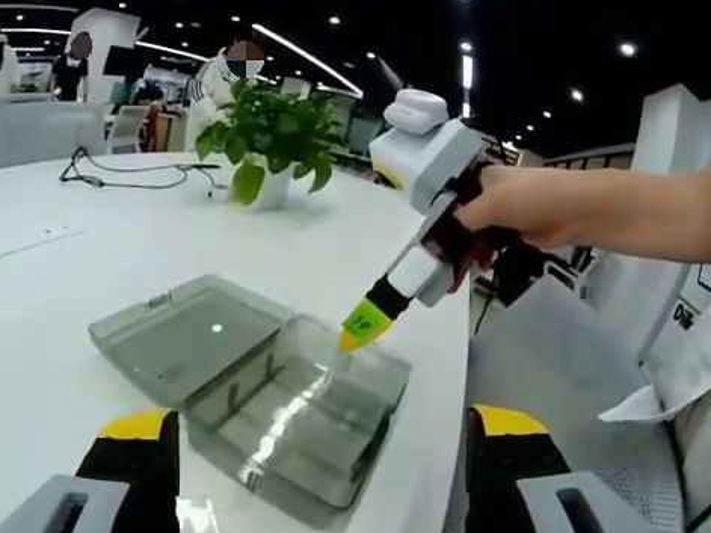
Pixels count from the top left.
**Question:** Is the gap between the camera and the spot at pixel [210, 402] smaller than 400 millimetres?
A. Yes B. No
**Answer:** A

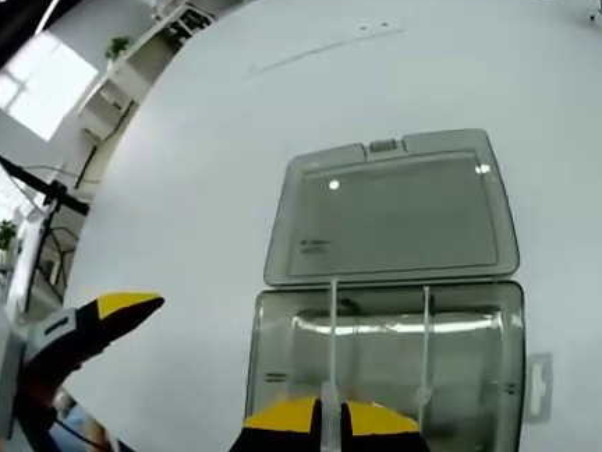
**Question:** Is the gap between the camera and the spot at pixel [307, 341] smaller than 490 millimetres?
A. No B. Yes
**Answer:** B

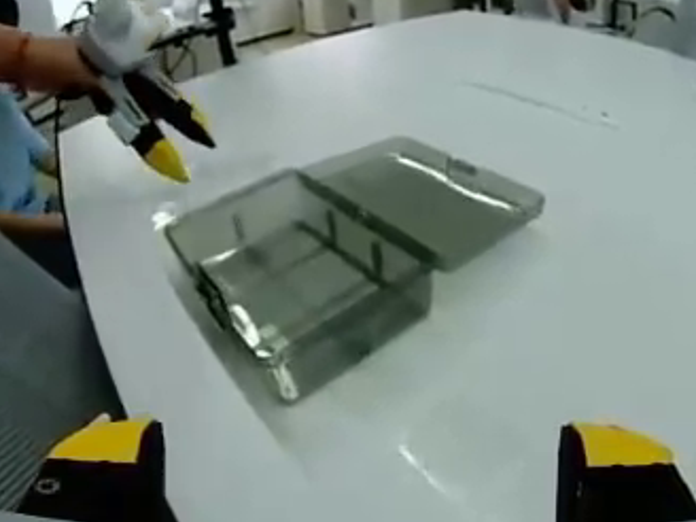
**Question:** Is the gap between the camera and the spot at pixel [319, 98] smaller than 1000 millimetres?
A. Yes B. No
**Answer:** A

